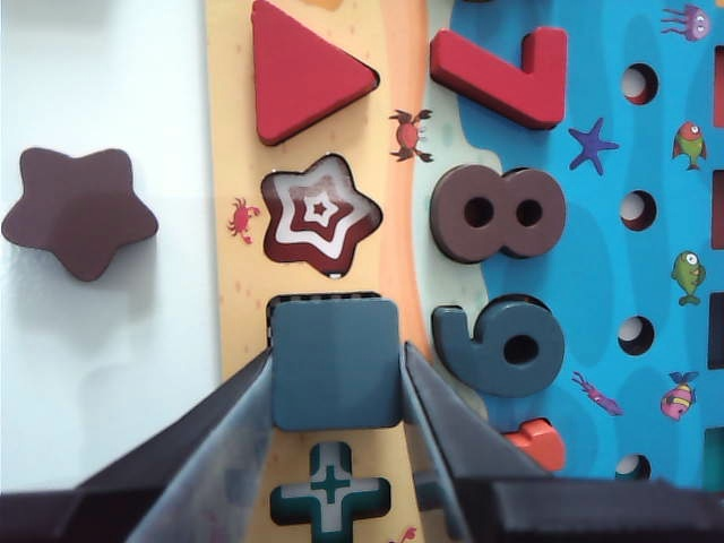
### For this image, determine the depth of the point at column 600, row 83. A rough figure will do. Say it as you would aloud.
Fifteen centimetres

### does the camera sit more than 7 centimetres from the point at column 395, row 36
Yep

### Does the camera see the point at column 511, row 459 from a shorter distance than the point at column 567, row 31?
Yep

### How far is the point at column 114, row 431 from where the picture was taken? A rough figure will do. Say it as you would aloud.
Fourteen centimetres

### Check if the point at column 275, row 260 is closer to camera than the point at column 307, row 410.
Nope

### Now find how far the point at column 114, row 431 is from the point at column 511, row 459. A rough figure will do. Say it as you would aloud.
Eleven centimetres

